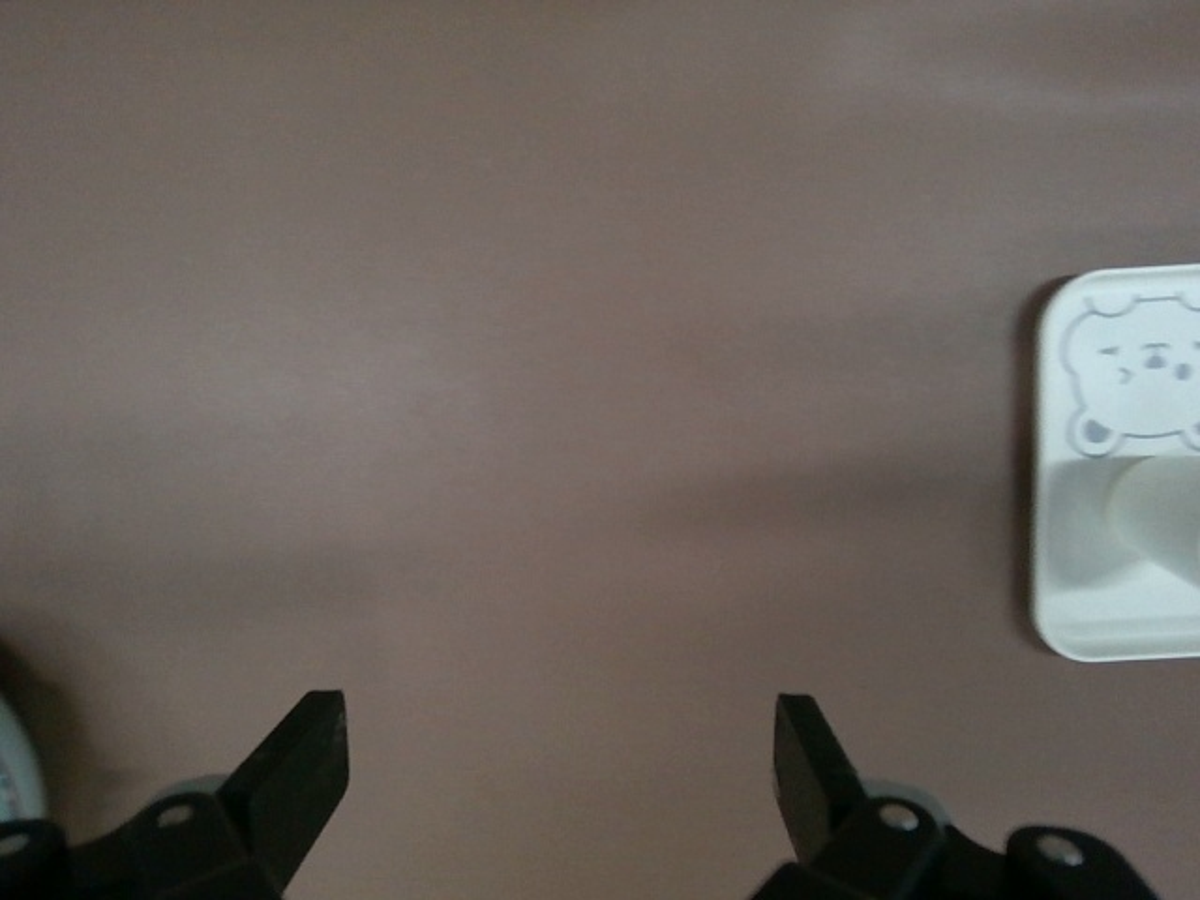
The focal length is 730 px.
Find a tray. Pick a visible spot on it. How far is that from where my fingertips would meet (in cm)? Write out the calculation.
Where the fingertips would meet: at (560, 733), depth ≈ 16.4 cm
Tray: at (1067, 563), depth ≈ 41.7 cm
Ahead = object depth - fingertip depth = 41.7 - 16.4 = 25.3 cm
Right of the fingertips ≈ 27.7 cm
Down from the fingertips ≈ -0.1 cm
Total distance = sqrt(ahead^2 + right^2 + down^2) = sqrt(25.3^2 + 27.7^2 + (-0.1)^2) = 37.5 cm
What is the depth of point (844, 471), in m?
0.416
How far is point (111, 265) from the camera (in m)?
0.410
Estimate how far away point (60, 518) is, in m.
0.429
